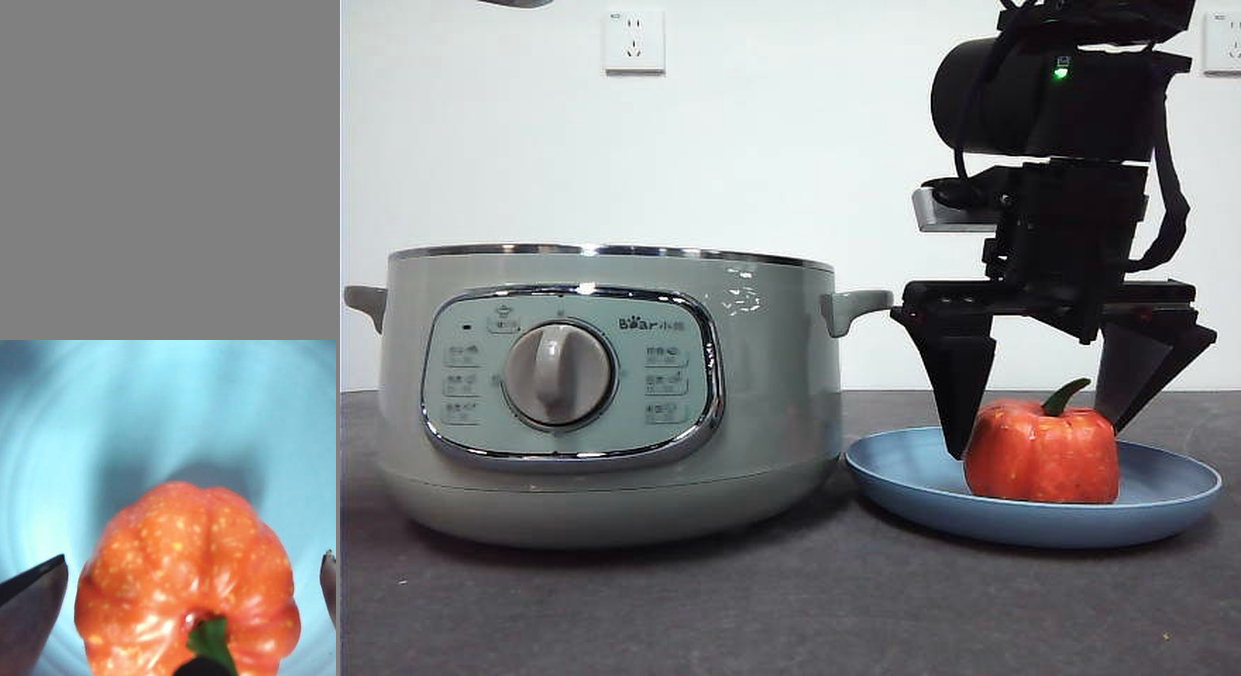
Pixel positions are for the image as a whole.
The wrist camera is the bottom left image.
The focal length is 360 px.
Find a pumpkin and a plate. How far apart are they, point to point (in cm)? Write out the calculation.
Pumpkin: pixel (189, 576), depth ≈ 11.0 cm
Plate: pixel (189, 399), depth ≈ 16.2 cm
Gap across the image ≈ 6.8 cm
Depth gap = 16.2 - 11.0 = 5.2 cm
Straight-line distance = sqrt(gap across the image^2 + depth gap^2) = sqrt(6.8^2 + 5.2^2) = 8.6 cm
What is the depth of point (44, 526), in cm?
16.3
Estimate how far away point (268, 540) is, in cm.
11.9
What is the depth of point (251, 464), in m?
0.166
